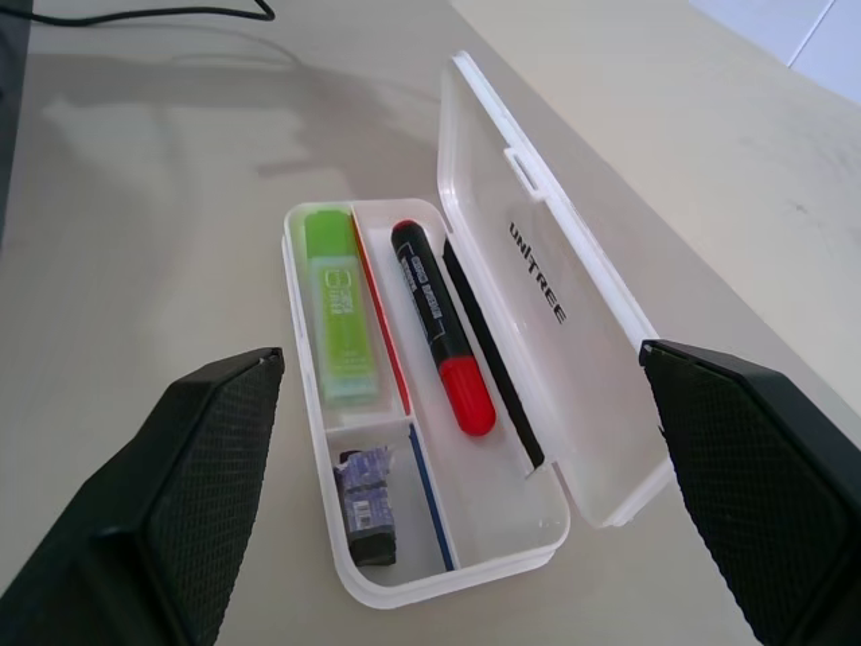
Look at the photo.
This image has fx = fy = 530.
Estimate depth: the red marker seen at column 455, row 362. 235 millimetres
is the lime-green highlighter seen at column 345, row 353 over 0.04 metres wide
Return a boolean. False
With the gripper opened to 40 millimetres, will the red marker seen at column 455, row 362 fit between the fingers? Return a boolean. True
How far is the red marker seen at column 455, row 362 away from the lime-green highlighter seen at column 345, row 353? 49 millimetres
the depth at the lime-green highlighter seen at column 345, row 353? 229 millimetres
